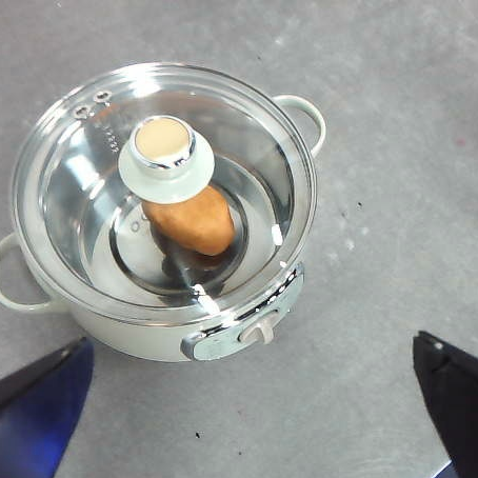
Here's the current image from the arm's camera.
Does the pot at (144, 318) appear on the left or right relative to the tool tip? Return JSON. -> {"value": "left"}
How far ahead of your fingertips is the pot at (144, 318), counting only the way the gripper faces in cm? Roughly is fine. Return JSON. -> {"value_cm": 19}
